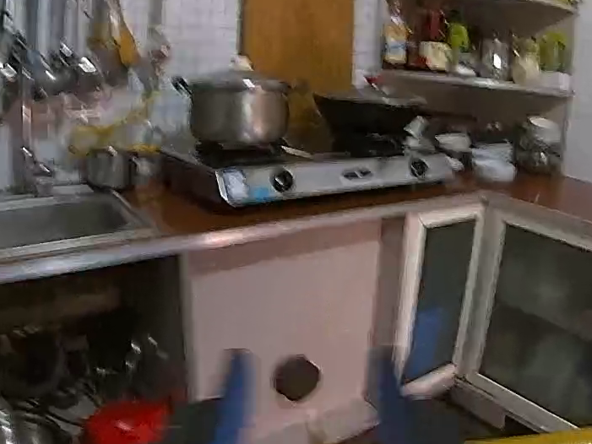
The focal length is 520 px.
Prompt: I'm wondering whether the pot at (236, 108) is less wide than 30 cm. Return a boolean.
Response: true

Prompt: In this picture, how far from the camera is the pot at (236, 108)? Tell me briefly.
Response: About 113.8 cm from the camera.

